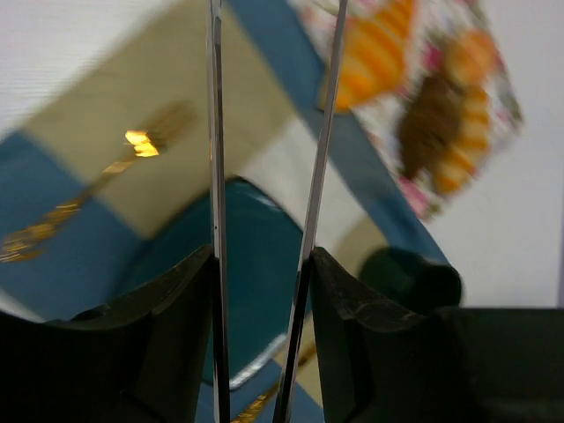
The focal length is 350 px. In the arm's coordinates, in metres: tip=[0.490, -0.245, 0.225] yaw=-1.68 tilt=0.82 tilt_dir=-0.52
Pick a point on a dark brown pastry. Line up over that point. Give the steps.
Dark brown pastry: at (429, 125)
Going straight down, the gripper lands at: (191, 205)
Offset right in the image ≈ 0.255 m
Offset up in the image ≈ 0.080 m
Image right, in the arm's axes = (cos(yaw), sin(yaw)) = (cos(-1.68), sin(-1.68)) = (-0.109, -0.994)
Image up, in the arm's axes = (-sin(yaw), cos(yaw)) = (0.994, -0.109)
Move = offset right · image right + offset up · image up = 0.255 · (-0.109, -0.994) + 0.080 · (0.994, -0.109) = (0.052, -0.262) m
New position = tip + move = (0.490, -0.245) + (0.052, -0.262) = (0.542, -0.507) m
Distance to move = √(0.052² + (-0.262)²) = 0.267 m
Lined up already (within 0.02 m)? 0.267 ≥ 0.02, so no
